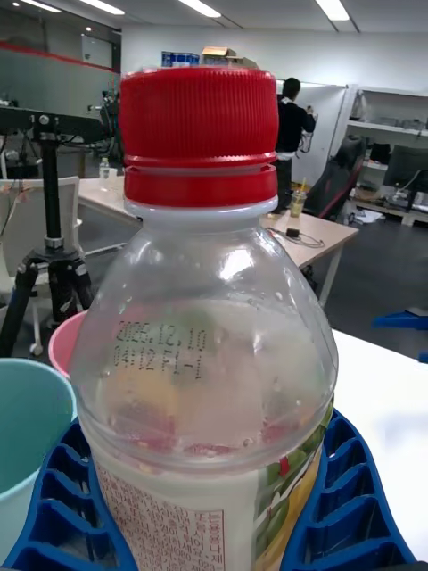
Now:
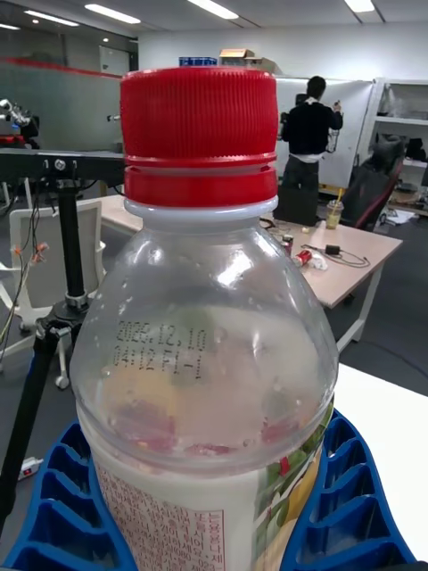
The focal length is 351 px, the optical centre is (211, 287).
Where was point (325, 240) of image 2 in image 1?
[288, 225]
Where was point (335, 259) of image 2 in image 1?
[294, 240]
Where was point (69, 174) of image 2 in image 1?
[51, 128]
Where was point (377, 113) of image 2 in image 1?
[349, 118]
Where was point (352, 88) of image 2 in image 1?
[326, 92]
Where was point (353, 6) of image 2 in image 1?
[330, 14]
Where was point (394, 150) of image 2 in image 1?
[356, 148]
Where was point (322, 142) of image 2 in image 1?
[296, 141]
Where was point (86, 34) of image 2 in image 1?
[69, 21]
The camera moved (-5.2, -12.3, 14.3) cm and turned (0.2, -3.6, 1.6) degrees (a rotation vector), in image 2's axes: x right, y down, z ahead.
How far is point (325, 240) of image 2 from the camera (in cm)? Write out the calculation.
Same point in image 1: (288, 225)
Lens distortion: small
Without the rotation = (288, 225) rotated by (-0.2, 3.6, -1.6) degrees = (310, 223)
Parallax in y = 223 − 240 = -17 px
Pixels from centre = 223 − 287 = -64 px
Depth = (focal length × move down − pixels from centre × move ahead) / parallax = (351 × (-12.3) − (-64) × 14.3) / (-17) = (-4317.3 − (-915.2)) / (-17) = -3402.1 / (-17) = 200.1 cm
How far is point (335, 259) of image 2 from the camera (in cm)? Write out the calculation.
Same point in image 1: (294, 240)
Lens distortion: small
Without the rotation = (294, 240) rotated by (-0.2, 3.6, -1.6) degrees = (316, 238)
Parallax in y = 238 − 259 = -21 px
Pixels from centre = 238 − 287 = -49 px
Depth = (focal length × move down − pixels from centre × move ahead) / parallax = (351 × (-12.3) − (-49) × 14.3) / (-21) = (-4317.3 − (-700.7)) / (-21) = -3616.6 / (-21) = 172.2 cm
